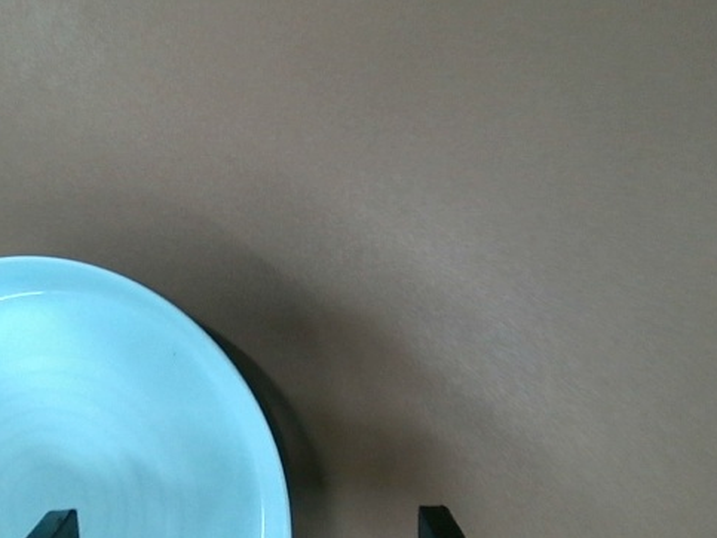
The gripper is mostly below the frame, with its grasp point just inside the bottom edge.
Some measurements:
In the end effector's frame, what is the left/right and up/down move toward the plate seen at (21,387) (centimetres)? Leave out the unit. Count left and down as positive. (+8.9, -2.4)
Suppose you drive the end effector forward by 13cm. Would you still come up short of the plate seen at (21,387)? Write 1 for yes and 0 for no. 0
